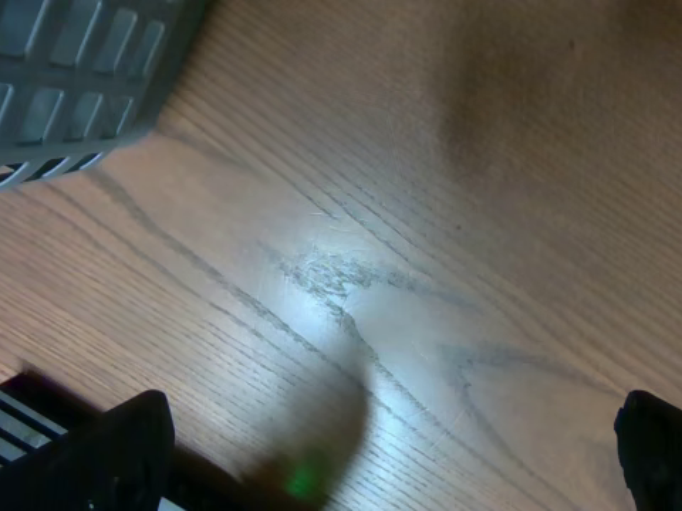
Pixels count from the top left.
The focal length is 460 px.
**closer to camera: the point at (100, 362) or the point at (675, 388)?
A. the point at (675, 388)
B. the point at (100, 362)**
A. the point at (675, 388)

**closer to camera: the point at (426, 447) or the point at (56, 108)?
A. the point at (426, 447)
B. the point at (56, 108)**
B. the point at (56, 108)

**closer to camera: the point at (500, 44) or the point at (101, 36)?
A. the point at (500, 44)
B. the point at (101, 36)**
B. the point at (101, 36)

**Give the depth of the point at (199, 311) relative to the camera.
A. 29.4 cm
B. 47.3 cm
C. 122.5 cm
D. 76.1 cm**
A. 29.4 cm

**How far do you reckon the point at (56, 108) is from the point at (500, 44)?
A. 19.7 cm
B. 13.6 cm**
A. 19.7 cm

**Say how far the point at (675, 388) is from the point at (100, 362).
A. 75.7 cm
B. 35.4 cm**
B. 35.4 cm

**Please give distance of the point at (426, 447) from the point at (101, 36).
A. 26.6 cm
B. 48.5 cm
C. 8.0 cm
D. 14.6 cm**
A. 26.6 cm

